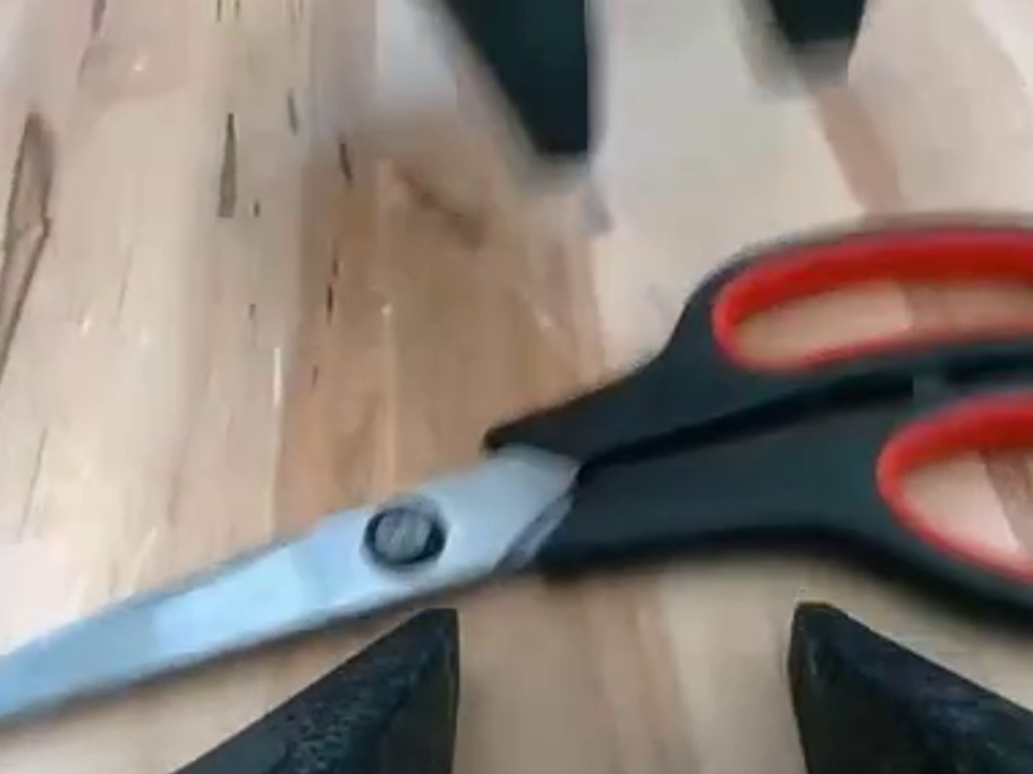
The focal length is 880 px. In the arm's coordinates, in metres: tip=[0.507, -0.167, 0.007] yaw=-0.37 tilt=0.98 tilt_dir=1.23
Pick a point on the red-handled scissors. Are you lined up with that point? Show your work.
Red-handled scissors: at (735, 449)
Going straight down, the gripper lands at: (631, 668)
Error right in the picture ≈ 0.016 m
Error up in the picture ≈ 0.029 m
Picture right, in the arm's axes = (cos(yaw), sin(yaw)) = (cos(-0.37), sin(-0.37)) = (0.932, -0.362)
Picture up, in the arm's axes = (-sin(yaw), cos(yaw)) = (0.362, 0.932)
Move = error right * picture right + error up * picture up = 0.016 * (0.932, -0.362) + 0.029 * (0.362, 0.932) = (0.025, 0.021) m
Goal = tip + move = (0.507, -0.167) + (0.025, 0.021) = (0.532, -0.146) m
Length of the move = sqrt(0.025^2 + 0.021^2) = 0.033 m
Lined up (within 0.02 m)? 0.033 >= 0.02, so no
